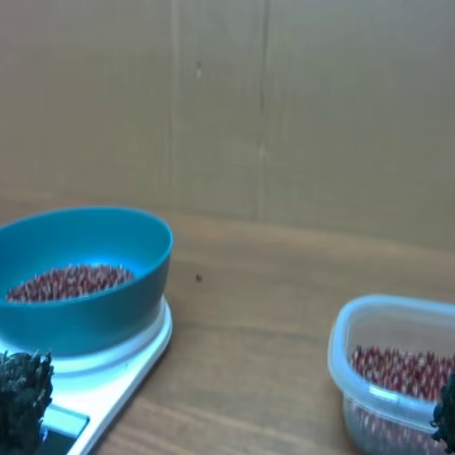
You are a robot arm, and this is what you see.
Are the gripper fingertips closer than 20 cm to the large round bright blue bowl seen at 116,235? Reply YES or NO. NO
Is the small white square kitchen scale seen at 99,377 leftward or rightward of the gripper? Answer in a sentence. Relative to the gripper, the small white square kitchen scale seen at 99,377 is on the left.
Compute the distance along the gripper's forward axis from the finger tips to the small white square kitchen scale seen at 99,377. Answer in a sentence. Ignoring sideways offset, the small white square kitchen scale seen at 99,377 is ahead of the fingertips along the approach axis by 16.3 cm.
which way in the cam pic up or down so the jaws face the small white square kitchen scale seen at 99,377
Answer in a sentence. In this camera frame, the fingers aim at the small white square kitchen scale seen at 99,377 once they move down.
